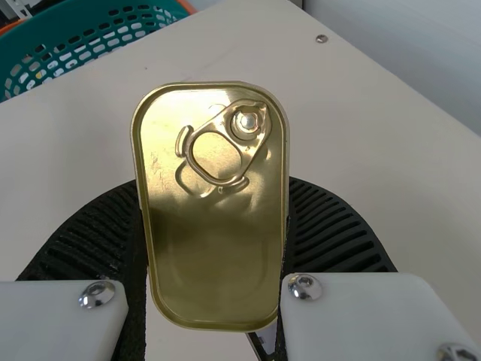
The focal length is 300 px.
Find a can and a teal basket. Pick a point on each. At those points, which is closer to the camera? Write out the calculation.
Can: at (211, 141), depth ≈ 9.5 cm
Teal basket: at (76, 31), depth ≈ 50.0 cm
Compare the depths: 9.5 < 50.0
Closer: can
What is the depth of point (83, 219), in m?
0.091
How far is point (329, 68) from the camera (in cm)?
33.1
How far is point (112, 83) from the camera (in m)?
0.386
